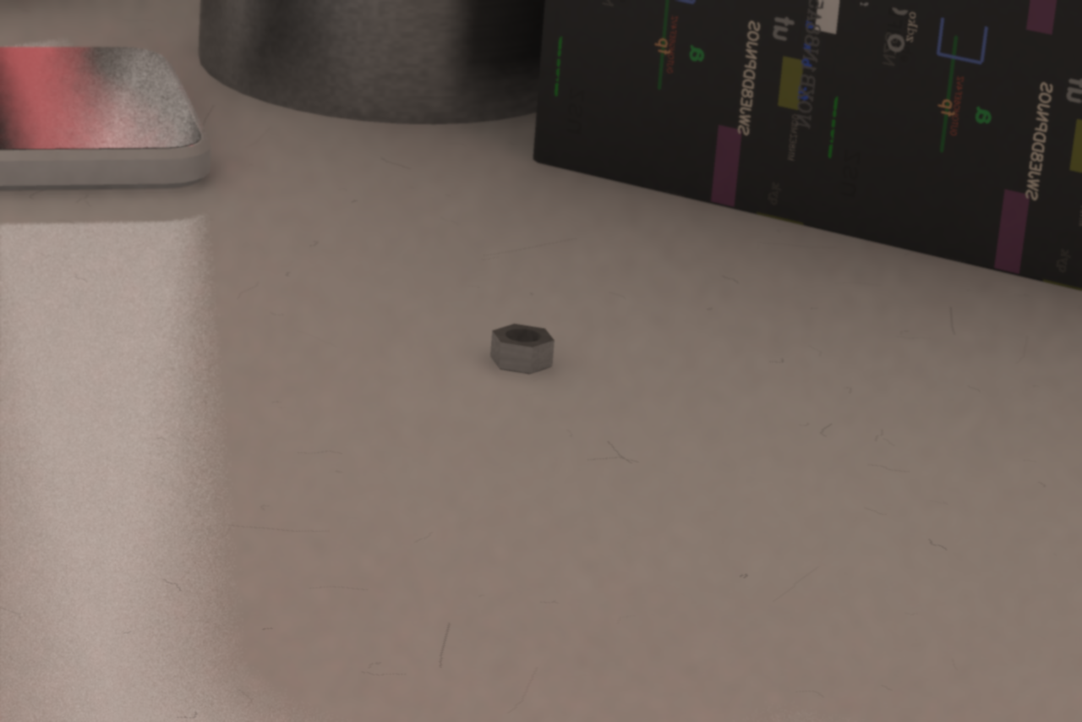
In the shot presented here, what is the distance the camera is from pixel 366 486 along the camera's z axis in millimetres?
524

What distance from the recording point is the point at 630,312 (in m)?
0.603

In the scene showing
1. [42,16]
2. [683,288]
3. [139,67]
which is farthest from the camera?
[42,16]

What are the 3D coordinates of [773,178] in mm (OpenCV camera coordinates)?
(45, -36, 654)

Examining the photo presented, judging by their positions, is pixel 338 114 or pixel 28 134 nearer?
pixel 28 134

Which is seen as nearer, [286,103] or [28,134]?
[28,134]

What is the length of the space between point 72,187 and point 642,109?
0.114 meters

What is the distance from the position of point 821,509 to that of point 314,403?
0.087 m

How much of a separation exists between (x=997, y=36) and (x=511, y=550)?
172 millimetres

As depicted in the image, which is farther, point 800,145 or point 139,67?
point 139,67

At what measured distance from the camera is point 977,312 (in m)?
0.617

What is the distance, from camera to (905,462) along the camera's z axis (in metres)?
0.549

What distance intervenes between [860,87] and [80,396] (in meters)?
0.174

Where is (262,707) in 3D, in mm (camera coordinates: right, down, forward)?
(-38, 47, 454)

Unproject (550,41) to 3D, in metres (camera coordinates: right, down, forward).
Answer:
(0.002, -0.064, 0.667)

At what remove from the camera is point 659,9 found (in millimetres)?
654

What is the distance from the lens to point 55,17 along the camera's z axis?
74.8 centimetres

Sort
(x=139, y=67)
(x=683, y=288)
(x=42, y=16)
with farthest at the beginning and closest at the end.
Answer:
(x=42, y=16), (x=139, y=67), (x=683, y=288)

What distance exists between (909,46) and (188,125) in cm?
14.2

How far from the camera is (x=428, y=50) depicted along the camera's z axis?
0.690 m

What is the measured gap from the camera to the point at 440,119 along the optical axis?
2.285ft

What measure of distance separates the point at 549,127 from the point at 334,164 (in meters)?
0.044

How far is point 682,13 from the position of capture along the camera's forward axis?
2.138 ft
